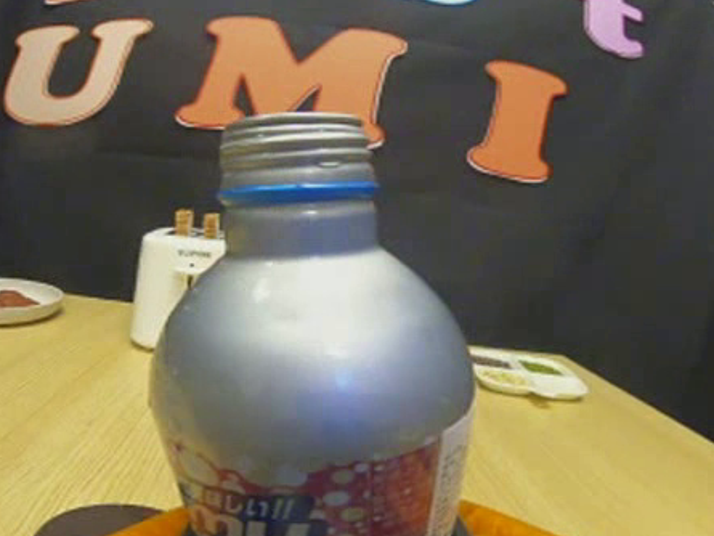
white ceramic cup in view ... false
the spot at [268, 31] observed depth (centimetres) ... 86.7
